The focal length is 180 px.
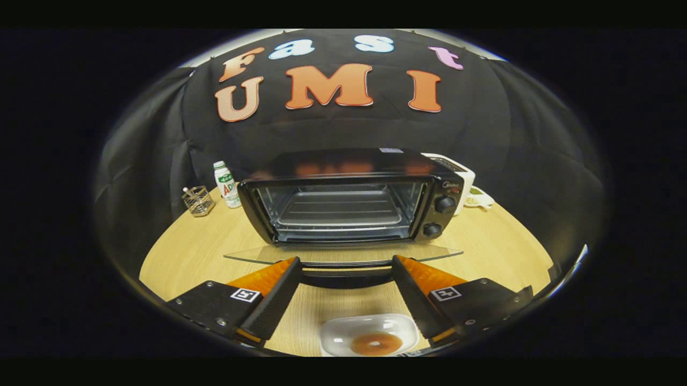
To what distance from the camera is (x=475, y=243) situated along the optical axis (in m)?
0.332

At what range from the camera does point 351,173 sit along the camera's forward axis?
25.2 centimetres

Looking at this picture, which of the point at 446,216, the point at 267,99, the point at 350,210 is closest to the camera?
the point at 446,216

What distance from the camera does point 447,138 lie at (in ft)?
2.517

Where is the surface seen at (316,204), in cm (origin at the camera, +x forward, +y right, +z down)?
(39.4, -7.1, 1.1)

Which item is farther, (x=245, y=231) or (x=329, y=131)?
(x=329, y=131)

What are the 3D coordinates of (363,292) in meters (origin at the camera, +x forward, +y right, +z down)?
(0.261, 0.027, 0.182)

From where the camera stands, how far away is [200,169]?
86.3 centimetres

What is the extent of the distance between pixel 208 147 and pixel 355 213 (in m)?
1.067

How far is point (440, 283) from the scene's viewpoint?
92 millimetres

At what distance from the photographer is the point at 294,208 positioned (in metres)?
0.378

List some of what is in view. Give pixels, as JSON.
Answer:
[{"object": "doughnut", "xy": [375, 344]}]

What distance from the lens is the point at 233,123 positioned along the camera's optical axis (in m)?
0.723

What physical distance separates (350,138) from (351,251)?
653 millimetres

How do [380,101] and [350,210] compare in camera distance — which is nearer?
[350,210]

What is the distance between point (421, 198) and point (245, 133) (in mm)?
937

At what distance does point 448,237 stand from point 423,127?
0.662 metres

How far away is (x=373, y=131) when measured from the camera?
2.558 ft
